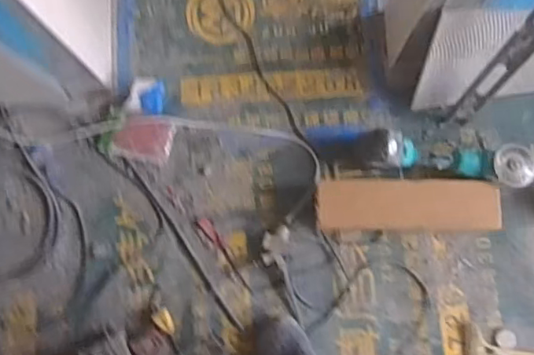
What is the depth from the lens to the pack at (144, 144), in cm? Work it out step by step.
Edge pixels: (112, 141), (173, 141)
Physical span across the view ≈ 14.4 cm
Span in the image = 173 - 112 = 61 px
Focal length ≈ 570 px
Distance = focal length * physical span / span in the image = 570 * 14.4 / 61 = 134.6 cm
